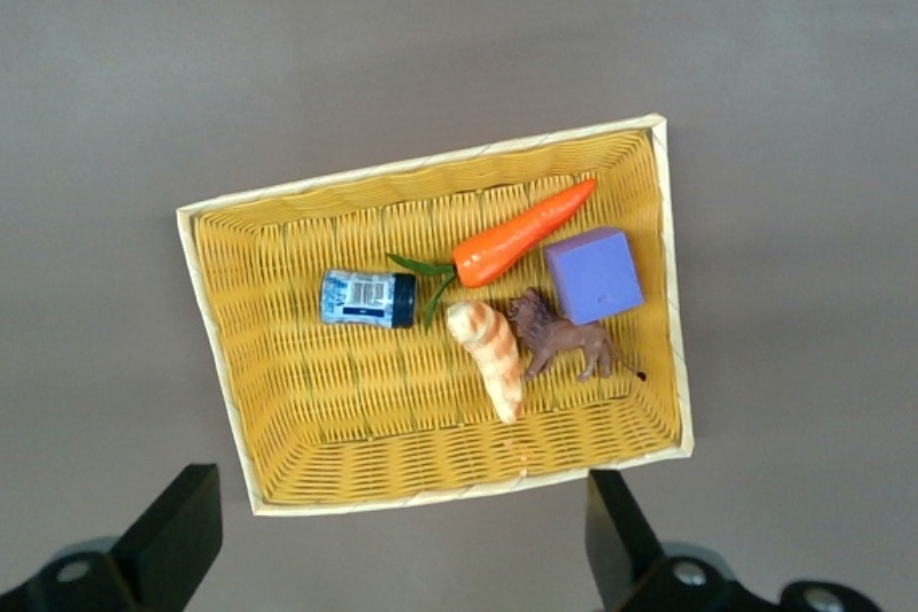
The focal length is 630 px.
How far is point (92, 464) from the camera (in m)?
0.593
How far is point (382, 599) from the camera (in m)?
0.619
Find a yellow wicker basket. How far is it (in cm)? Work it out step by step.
Location: (255, 398)
Endpoints: (218, 372), (677, 284)
Span in pixels = sqrt((677 - 218)^2 + (372 - 284)^2) = 467 px
True span: about 38.4 cm
Distance from the camera = focal length * true span / span in pixels = 630 * 38.4 / 467 = 51.8 cm
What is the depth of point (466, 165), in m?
0.487
